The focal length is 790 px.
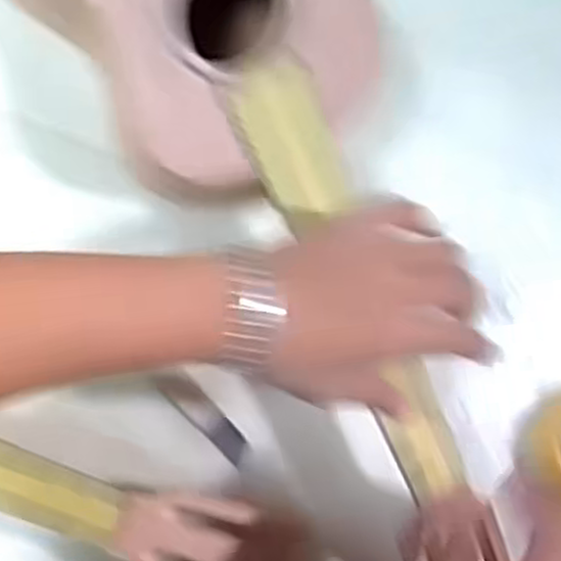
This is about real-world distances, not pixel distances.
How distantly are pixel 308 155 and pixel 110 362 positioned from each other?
181 millimetres

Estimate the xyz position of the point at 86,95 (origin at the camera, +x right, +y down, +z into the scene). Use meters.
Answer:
(-0.118, -0.110, 0.492)

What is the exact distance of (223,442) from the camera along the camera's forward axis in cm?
50.2

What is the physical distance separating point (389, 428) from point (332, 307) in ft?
0.346

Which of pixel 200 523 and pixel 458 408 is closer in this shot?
pixel 200 523

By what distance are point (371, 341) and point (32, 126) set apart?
256 millimetres

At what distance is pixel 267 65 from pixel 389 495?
0.267m

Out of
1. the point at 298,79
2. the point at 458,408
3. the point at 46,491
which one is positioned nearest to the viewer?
the point at 46,491

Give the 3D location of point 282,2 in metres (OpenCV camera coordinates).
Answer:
(-0.002, -0.146, 0.470)

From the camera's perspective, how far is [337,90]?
47.4 centimetres

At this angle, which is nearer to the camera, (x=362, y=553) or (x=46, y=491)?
(x=46, y=491)

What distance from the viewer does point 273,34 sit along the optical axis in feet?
1.533

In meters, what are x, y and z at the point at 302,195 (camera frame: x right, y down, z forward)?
(0.010, -0.044, 0.452)

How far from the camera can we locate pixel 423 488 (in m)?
0.470

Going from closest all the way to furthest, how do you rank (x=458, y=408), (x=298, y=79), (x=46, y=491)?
(x=46, y=491) < (x=298, y=79) < (x=458, y=408)

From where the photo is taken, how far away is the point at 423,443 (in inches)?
18.62

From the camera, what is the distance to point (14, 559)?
0.461m

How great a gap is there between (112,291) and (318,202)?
0.153m

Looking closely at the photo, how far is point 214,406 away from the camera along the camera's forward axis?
20.01 inches

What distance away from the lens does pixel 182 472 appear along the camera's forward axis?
0.490 metres

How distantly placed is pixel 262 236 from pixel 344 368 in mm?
140

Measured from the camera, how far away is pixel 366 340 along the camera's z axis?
395mm
